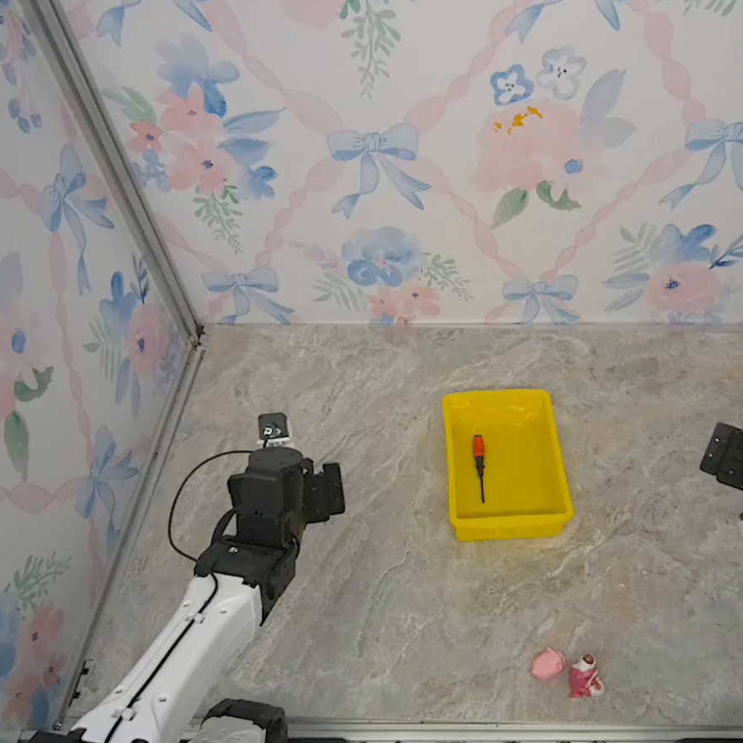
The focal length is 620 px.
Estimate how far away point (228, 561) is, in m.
0.611
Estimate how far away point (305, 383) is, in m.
1.142
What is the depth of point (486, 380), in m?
1.150
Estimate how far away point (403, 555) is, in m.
0.934
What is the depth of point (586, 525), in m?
0.968
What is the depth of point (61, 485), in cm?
85.4
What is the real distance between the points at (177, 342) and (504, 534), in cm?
75.8
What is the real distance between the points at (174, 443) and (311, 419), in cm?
23.4
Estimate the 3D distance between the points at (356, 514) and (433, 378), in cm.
30.1
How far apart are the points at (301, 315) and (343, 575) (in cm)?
55.5
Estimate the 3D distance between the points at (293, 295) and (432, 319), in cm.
27.3
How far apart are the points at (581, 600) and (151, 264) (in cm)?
91.0
